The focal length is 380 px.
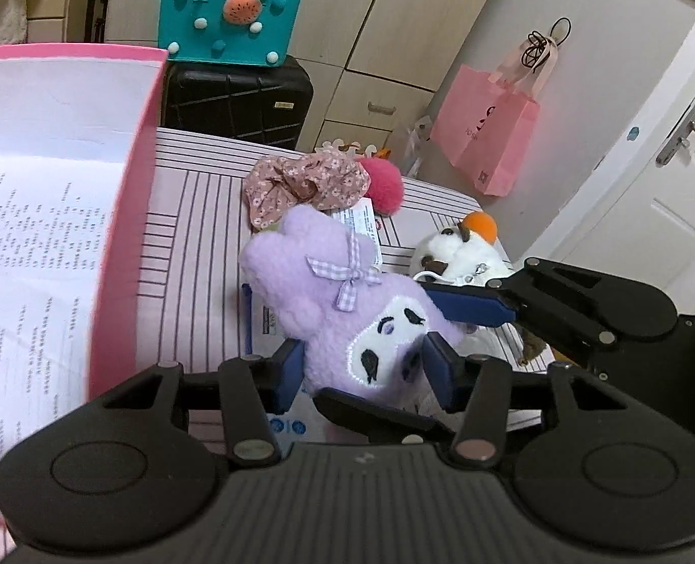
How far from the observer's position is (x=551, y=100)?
0.731 m

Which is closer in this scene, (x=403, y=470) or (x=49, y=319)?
(x=403, y=470)

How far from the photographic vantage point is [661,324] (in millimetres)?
119

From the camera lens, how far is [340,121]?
115.2cm

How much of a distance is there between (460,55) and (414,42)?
0.189 m

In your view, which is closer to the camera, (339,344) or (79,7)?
(339,344)

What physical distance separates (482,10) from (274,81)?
74.5cm

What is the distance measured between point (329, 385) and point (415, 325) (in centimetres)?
4.7

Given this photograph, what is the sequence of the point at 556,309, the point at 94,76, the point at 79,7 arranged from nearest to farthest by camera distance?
1. the point at 556,309
2. the point at 94,76
3. the point at 79,7

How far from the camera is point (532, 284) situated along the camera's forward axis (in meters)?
0.170

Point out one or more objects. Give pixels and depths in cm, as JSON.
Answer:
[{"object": "white plush dog", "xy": [454, 251], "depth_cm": 27.1}, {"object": "pink pompom", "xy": [384, 185], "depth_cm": 34.2}, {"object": "floral scrunchie", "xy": [302, 182], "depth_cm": 26.0}, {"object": "purple plush toy", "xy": [358, 314], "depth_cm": 15.7}, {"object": "striped table", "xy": [195, 212], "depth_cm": 27.9}]

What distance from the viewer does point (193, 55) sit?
26.20 inches

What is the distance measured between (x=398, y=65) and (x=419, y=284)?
1.069 m

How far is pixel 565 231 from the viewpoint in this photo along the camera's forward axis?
0.785 m

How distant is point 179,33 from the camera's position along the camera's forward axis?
608mm

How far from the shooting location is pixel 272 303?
15.3 cm

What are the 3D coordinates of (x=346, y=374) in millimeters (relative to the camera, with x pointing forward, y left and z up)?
(146, 1, -36)

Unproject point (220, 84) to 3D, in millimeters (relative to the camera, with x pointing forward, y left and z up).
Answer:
(709, 281, 421)
